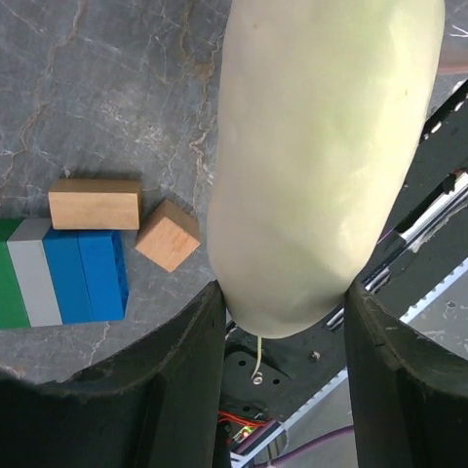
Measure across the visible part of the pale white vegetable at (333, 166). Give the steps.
Actual size ~ 5.1 cm
Edges: (217, 156), (404, 173)
Size in pixels = sqrt((404 - 217)**2 + (173 - 156)**2) = 188 px
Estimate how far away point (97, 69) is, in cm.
23.9
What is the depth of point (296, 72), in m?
0.094
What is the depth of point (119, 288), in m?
0.270
